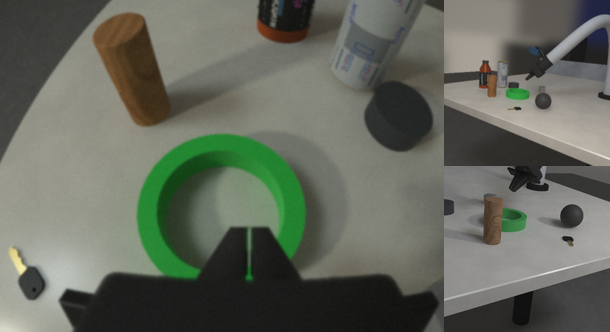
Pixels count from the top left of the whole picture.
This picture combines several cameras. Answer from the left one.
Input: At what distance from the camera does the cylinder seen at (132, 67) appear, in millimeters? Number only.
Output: 163
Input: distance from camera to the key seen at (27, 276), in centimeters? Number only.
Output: 17.0
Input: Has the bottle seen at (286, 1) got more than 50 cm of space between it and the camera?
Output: No
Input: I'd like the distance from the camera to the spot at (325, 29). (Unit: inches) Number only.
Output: 10.6
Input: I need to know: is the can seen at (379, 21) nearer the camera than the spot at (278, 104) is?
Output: Yes
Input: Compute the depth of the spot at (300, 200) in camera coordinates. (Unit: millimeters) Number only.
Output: 164
